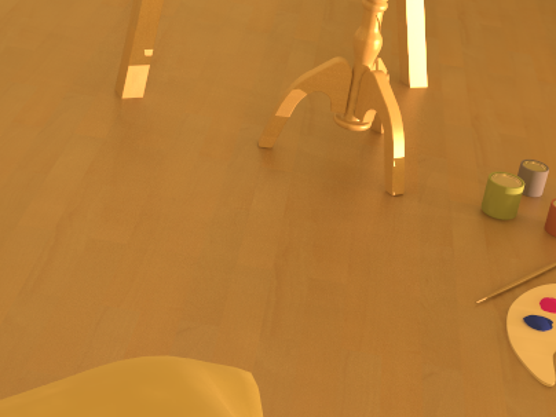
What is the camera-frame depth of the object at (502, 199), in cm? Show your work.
Opposite edges: (508, 173), (497, 219)
Real span across the view ≈ 9.5 cm
Span in the image = sqrt((508 - 497)^2 + (219 - 173)^2) = 47 px
Focal length ≈ 1220 px
Distance = focal length * real span / span in the image = 1220 * 9.5 / 47 = 246.6 cm
